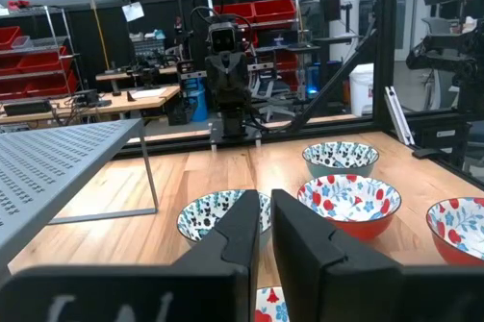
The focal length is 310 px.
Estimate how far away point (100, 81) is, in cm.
480.6
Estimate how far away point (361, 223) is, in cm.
32.9
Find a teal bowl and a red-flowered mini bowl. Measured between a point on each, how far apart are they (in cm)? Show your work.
Teal bowl: pixel (333, 158), depth ≈ 53.9 cm
Red-flowered mini bowl: pixel (354, 200), depth ≈ 42.5 cm
Offset in the image plane ≈ 5.6 cm
Depth offset = 53.9 - 42.5 = 11.4 cm
Distance = √(offset in the image plane² + depth offset²) = √(5.6² + 11.4²) = 12.7 cm
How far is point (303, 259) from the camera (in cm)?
7.2
